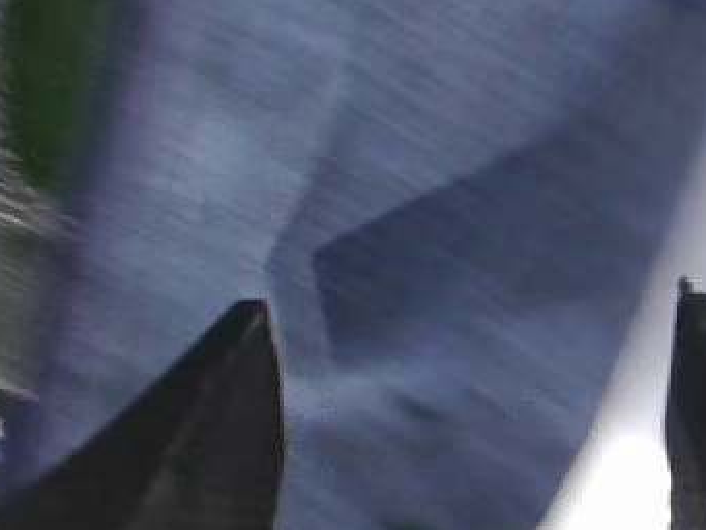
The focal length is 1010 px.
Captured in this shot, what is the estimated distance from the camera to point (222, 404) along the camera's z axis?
0.328 ft

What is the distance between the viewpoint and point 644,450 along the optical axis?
201mm

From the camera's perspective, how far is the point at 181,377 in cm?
10.3

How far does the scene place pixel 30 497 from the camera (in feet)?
0.282
